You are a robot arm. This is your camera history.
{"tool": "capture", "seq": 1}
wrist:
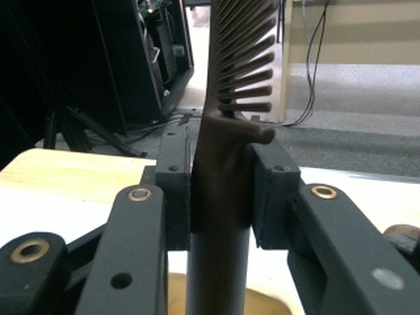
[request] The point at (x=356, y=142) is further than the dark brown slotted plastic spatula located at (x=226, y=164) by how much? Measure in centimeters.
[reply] 128.8 cm
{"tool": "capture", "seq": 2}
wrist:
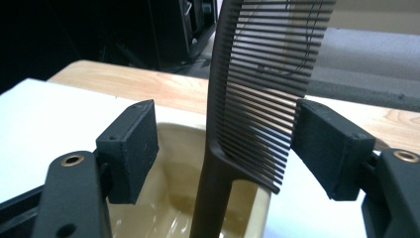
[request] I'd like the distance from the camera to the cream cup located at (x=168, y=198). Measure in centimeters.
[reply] 18.4 cm
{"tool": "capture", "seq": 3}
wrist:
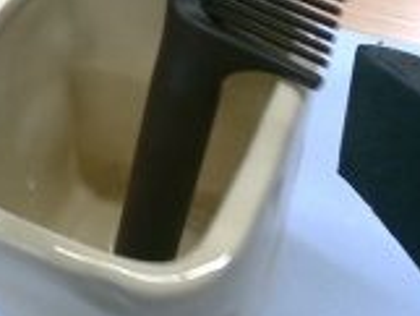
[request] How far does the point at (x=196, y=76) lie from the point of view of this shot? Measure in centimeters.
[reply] 13.6 cm
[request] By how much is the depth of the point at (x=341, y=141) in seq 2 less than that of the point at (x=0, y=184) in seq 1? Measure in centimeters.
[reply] 32.2 cm
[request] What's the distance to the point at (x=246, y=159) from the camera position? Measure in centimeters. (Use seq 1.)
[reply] 8.7 cm
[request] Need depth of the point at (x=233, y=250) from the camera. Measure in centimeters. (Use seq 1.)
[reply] 9.2 cm
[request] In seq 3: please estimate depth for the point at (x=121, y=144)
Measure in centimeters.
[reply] 20.6 cm
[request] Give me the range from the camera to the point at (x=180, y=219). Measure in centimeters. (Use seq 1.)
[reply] 8.3 cm
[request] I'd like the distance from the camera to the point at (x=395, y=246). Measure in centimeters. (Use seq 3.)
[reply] 22.6 cm
